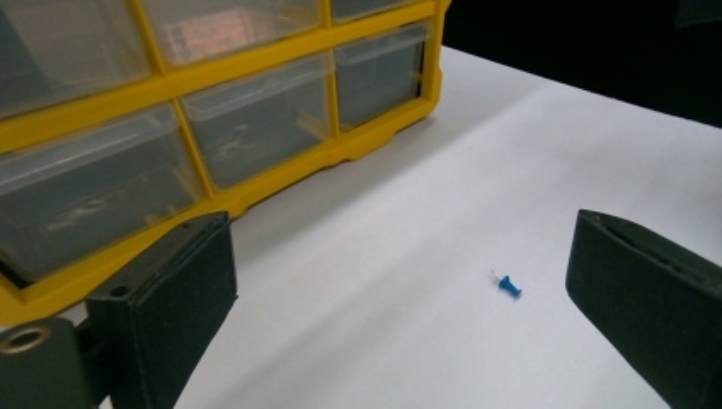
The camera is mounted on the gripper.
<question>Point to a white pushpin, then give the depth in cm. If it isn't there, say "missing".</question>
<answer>missing</answer>
<question>how far the pushpin near (509, 287) from point (269, 45)
(Unit: cm) Tell me briefly. If it isn't there, say "missing".</question>
<answer>22.3 cm or so.</answer>
